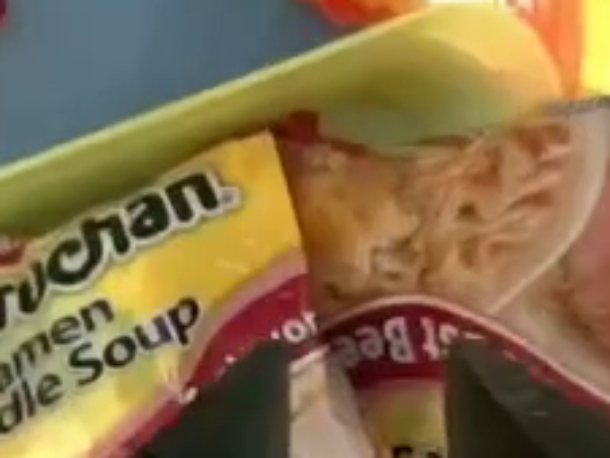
The spot at pixel x=169, y=69 or the spot at pixel x=85, y=375, farther from camera? -> The spot at pixel x=169, y=69.
quick q: the spot at pixel x=597, y=204 under 0.08 m from the cam? Write 1 for yes and 0 for no. -> 0
What distance separates the spot at pixel x=90, y=74 from the camera? -> 0.220 m.
Can you estimate how far the spot at pixel x=597, y=204 is from the spot at pixel x=123, y=266? -> 0.090 m.
Give me the range from the camera to the spot at pixel x=145, y=410. -> 0.165 m.
The spot at pixel x=20, y=85 or the spot at pixel x=123, y=266: which one is nearer the camera? -> The spot at pixel x=123, y=266.
